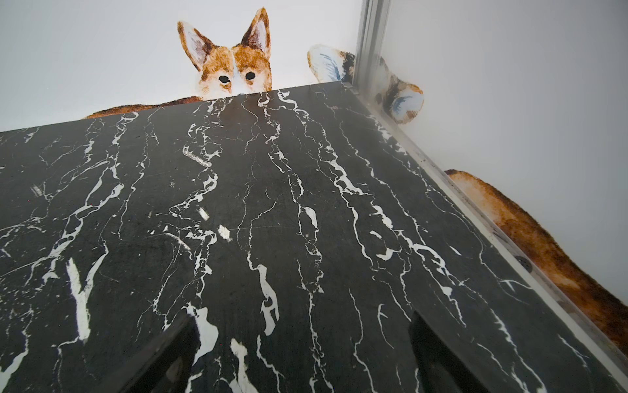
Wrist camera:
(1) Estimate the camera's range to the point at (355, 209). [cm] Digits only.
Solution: 22.8
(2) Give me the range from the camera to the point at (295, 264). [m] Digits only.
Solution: 0.191
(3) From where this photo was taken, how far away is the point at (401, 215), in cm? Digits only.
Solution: 22.3
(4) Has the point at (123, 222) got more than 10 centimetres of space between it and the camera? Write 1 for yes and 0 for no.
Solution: 1
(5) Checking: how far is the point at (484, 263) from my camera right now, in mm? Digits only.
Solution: 189
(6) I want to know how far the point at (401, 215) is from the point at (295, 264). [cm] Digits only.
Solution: 11.7
